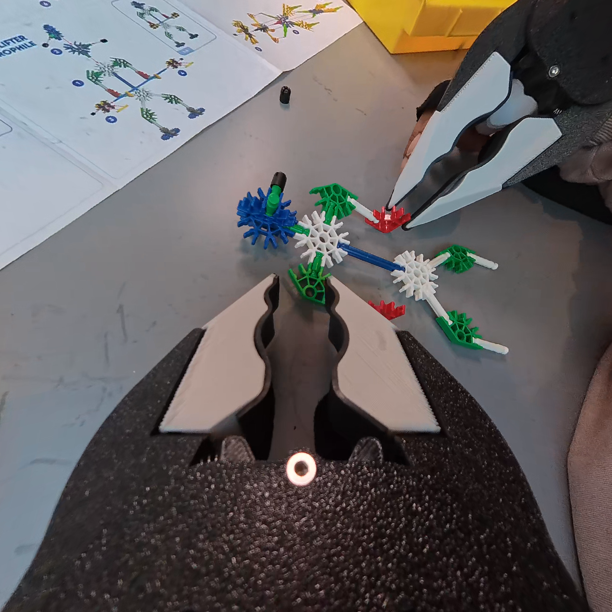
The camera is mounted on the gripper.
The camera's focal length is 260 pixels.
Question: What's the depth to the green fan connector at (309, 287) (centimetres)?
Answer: 16.6 cm

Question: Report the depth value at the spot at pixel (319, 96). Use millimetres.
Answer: 246 mm

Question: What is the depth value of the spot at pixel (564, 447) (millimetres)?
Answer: 182 mm

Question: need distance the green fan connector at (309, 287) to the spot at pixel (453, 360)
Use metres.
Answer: 0.116 m

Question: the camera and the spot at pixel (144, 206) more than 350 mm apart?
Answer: nope

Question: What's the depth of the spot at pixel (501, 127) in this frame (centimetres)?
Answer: 18.0 cm

